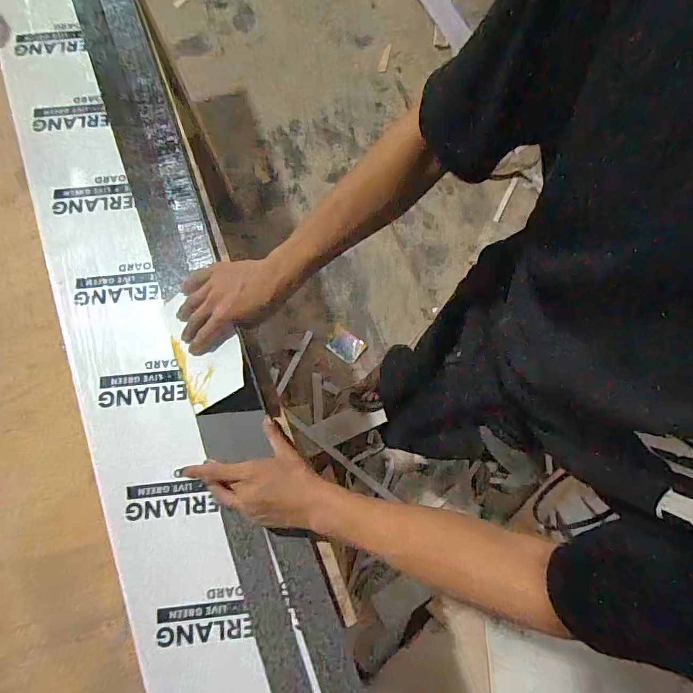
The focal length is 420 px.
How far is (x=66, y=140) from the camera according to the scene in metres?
0.611

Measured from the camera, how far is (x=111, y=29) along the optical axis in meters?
0.657

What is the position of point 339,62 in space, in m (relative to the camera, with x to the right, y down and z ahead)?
(-0.030, -1.186, 1.750)

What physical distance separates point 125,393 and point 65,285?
0.575 feet

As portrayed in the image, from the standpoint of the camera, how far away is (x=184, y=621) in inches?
19.29

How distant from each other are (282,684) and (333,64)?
204.0 cm

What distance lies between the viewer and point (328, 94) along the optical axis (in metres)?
1.899

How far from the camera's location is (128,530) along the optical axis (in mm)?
509

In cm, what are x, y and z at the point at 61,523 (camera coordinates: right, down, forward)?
(-36.1, 22.5, 53.0)

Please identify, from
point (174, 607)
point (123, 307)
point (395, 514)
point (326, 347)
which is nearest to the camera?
point (395, 514)

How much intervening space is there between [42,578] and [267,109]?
1.749 m

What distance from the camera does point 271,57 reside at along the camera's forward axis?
1714 mm

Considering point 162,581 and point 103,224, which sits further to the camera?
point 103,224

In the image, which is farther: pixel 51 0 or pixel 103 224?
pixel 51 0

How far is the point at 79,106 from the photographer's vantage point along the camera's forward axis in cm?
62.4

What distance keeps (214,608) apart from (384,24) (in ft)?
6.613

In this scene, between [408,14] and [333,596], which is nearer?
[333,596]

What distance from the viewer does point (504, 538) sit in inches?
14.02

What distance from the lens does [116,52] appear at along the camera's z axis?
0.644 metres

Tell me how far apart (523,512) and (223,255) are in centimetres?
109.6

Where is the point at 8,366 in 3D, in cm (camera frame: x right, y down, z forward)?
(-45.2, 2.7, 56.0)

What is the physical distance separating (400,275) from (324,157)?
50.5 centimetres

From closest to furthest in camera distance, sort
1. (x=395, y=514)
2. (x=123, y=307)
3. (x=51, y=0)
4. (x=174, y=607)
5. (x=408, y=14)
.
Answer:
1. (x=395, y=514)
2. (x=174, y=607)
3. (x=123, y=307)
4. (x=51, y=0)
5. (x=408, y=14)
